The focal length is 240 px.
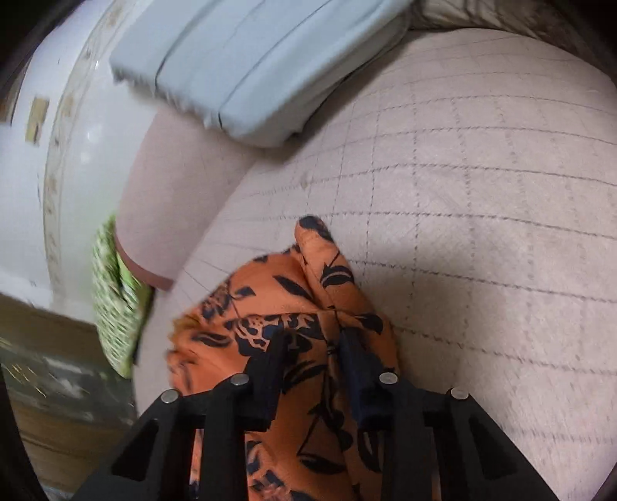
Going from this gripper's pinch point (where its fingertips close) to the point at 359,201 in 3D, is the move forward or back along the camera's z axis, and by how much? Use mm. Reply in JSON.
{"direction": "forward", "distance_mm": 25}

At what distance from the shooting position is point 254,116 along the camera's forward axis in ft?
0.568

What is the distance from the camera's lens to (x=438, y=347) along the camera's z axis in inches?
3.81

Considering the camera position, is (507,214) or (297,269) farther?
(297,269)

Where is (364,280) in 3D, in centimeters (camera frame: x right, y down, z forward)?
(3.0, 0.5, 13.6)

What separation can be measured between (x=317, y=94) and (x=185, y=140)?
0.240 m

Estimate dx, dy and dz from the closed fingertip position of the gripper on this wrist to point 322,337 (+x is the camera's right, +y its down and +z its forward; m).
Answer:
(0.003, -0.005, -0.019)

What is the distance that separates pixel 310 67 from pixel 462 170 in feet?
0.507

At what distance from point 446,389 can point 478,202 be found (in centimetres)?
9.2

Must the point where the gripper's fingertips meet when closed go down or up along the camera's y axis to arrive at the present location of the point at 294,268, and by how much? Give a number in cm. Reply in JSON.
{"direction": "up", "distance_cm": 3.8}

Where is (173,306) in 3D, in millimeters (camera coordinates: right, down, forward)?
(-282, 72, 424)

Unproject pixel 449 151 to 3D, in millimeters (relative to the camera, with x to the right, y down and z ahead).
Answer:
(80, -71, 111)

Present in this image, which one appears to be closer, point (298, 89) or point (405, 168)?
point (405, 168)

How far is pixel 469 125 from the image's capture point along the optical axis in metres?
0.102

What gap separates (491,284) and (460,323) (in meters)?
0.023

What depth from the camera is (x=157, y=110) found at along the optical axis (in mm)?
307

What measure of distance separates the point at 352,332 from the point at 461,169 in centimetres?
10.5

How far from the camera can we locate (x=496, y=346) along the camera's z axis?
0.252 feet

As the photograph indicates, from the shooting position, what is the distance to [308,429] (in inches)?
3.38

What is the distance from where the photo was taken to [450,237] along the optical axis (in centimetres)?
10.5

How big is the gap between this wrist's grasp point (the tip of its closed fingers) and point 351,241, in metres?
0.064

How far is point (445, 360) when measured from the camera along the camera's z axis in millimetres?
92

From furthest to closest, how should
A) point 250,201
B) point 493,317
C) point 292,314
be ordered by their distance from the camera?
point 250,201 → point 292,314 → point 493,317

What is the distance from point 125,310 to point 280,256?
566mm

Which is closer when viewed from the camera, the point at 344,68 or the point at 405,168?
the point at 405,168

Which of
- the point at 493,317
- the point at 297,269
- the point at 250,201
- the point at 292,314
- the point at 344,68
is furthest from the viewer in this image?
the point at 250,201

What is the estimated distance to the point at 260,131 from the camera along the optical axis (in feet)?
0.661
